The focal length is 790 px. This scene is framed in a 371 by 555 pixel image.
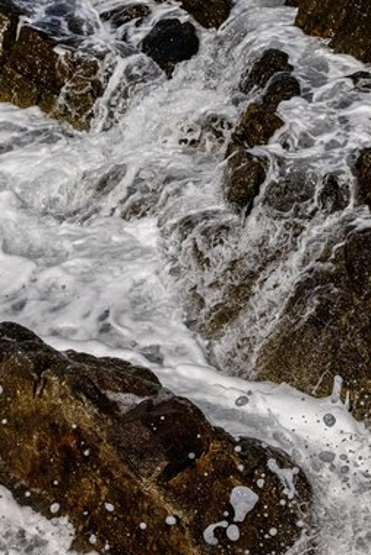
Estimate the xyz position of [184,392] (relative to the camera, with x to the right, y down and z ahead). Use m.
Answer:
(0.00, 0.74, 5.05)

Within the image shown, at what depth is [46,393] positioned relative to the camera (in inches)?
155

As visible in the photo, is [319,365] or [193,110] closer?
[319,365]

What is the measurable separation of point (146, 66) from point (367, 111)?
105 inches

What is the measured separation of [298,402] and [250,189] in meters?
2.04

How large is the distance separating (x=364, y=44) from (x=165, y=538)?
6.06m

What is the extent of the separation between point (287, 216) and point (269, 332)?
3.53 ft

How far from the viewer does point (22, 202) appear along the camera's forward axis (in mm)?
7379

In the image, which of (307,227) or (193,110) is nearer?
(307,227)

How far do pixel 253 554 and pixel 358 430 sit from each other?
1299mm

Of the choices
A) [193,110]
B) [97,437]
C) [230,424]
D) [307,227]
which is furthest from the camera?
[193,110]

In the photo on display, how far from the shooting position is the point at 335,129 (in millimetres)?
6852

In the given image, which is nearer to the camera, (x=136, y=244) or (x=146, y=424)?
(x=146, y=424)

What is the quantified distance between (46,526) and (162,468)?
74 cm

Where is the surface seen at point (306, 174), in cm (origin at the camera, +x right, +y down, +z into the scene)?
(94, -80, 619)

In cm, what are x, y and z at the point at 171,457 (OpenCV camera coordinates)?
(-7, 85, 367)

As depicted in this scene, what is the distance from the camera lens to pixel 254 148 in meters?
6.67

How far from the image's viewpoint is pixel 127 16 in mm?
9353

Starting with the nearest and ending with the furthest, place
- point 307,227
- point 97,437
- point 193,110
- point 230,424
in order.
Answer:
point 97,437
point 230,424
point 307,227
point 193,110

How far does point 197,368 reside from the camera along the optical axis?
17.3 feet

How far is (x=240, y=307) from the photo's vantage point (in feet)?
18.3

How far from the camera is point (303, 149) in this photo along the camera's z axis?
258 inches

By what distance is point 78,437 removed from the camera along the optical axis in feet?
12.5
